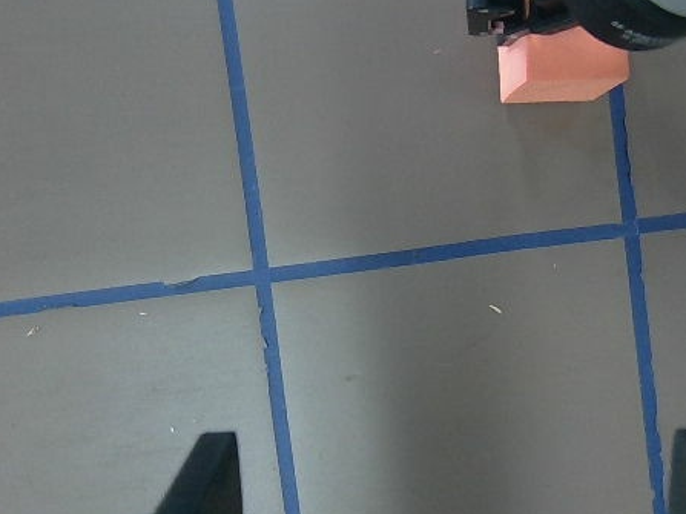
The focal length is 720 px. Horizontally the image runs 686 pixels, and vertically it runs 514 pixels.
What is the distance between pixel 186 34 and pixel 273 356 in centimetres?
21.6

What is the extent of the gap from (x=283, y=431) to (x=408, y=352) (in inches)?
3.86

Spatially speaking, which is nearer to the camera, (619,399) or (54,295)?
(619,399)

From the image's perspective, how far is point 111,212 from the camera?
0.48 m

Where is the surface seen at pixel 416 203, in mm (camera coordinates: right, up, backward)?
(48, 35, -465)

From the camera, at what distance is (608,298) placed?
455 millimetres

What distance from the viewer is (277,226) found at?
1.549ft

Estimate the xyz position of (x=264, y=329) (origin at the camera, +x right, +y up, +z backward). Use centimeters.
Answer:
(-5.1, -4.7, -47.4)

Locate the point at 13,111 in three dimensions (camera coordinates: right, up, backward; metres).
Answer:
(-0.212, 0.094, -0.485)

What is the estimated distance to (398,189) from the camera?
0.47 meters

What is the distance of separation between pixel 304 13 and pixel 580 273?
0.805ft

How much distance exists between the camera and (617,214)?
454 millimetres

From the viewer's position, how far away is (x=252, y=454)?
476 millimetres

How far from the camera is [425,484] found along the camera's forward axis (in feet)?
1.53

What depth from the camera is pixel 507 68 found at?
16.61 inches

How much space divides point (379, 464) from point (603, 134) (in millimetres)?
260

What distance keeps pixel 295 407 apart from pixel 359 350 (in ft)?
0.18

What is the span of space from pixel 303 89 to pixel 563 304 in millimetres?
219

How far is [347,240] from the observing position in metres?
0.47
